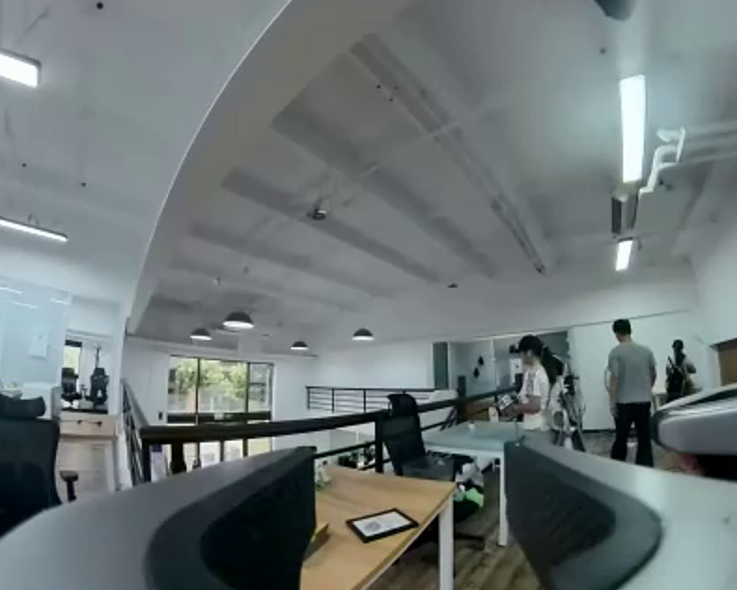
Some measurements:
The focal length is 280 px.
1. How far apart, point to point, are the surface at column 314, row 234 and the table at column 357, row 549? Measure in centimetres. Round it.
490
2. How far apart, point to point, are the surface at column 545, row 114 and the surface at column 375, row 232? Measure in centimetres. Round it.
342
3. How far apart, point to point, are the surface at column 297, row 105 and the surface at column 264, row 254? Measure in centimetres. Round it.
348
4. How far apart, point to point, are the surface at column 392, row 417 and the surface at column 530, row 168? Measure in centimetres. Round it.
309
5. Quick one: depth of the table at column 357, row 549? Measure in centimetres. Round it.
65
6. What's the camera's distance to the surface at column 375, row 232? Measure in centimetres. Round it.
512
